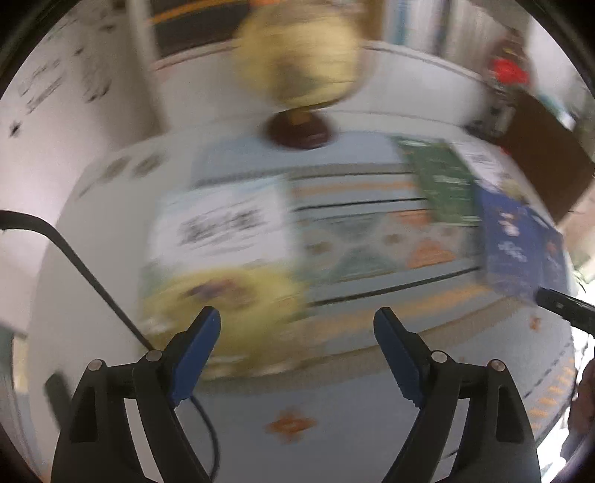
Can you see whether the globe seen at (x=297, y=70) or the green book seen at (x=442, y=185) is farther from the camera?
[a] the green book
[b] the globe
[a] the green book
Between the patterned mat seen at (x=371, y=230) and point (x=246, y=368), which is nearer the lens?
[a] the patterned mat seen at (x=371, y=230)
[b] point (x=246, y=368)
[b] point (x=246, y=368)
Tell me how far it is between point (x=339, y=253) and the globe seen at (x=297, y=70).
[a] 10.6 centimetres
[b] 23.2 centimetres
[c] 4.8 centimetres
[b] 23.2 centimetres
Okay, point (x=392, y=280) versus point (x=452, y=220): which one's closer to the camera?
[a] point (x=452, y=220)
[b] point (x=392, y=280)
[b] point (x=392, y=280)
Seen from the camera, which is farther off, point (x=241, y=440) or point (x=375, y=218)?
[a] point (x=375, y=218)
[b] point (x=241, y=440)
[a] point (x=375, y=218)
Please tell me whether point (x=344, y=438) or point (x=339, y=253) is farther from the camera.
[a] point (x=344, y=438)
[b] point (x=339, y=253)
[b] point (x=339, y=253)
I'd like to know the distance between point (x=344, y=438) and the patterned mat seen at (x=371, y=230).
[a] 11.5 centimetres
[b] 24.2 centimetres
[b] 24.2 centimetres
